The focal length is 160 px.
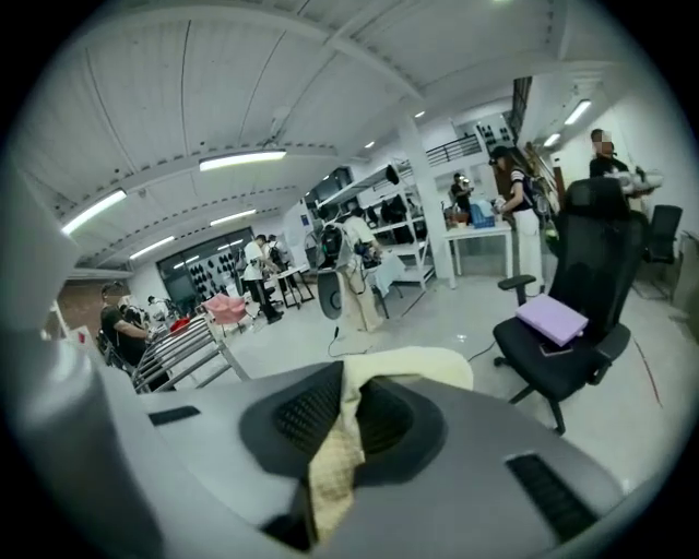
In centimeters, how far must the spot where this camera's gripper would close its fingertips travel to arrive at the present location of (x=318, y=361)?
170.7

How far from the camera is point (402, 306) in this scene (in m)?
2.113

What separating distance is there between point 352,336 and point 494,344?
4.601 feet

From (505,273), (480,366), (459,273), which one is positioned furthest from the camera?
(459,273)

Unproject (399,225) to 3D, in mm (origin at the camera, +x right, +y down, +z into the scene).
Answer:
(645, -774, 2154)

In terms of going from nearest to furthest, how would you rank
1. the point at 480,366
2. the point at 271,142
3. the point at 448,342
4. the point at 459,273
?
the point at 480,366 < the point at 448,342 < the point at 271,142 < the point at 459,273

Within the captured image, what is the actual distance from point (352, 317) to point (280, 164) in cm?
321.8

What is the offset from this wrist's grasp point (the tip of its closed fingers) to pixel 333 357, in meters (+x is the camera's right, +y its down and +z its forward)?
(-0.185, 0.728, 1.482)

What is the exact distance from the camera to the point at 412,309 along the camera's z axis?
1.954 meters

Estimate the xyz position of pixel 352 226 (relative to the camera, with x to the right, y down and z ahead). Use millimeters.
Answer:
(-2, -486, 1410)

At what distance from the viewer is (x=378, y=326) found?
183.8cm

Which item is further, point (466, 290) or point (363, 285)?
point (466, 290)

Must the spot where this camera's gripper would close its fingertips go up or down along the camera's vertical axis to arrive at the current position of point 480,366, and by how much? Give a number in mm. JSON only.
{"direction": "down", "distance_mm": 560}

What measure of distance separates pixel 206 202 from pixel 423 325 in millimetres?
4664

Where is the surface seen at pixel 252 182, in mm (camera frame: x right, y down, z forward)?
(-2186, -2168, 2964)

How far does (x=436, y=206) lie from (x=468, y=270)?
1.160 m

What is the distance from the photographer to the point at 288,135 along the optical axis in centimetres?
195.4

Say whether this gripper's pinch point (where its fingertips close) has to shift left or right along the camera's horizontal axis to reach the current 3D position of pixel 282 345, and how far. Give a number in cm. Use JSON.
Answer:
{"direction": "left", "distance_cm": 96.1}

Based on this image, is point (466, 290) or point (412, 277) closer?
point (466, 290)

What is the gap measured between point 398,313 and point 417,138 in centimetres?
256.4

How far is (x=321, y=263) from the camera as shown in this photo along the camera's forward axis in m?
1.549

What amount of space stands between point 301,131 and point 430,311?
125.04 inches

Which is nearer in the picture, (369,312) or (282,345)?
(369,312)

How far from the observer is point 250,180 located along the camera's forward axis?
2.826m

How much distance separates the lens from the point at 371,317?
68.17 inches

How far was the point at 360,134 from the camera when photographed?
2.406 m

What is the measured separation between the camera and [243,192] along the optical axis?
3.173m
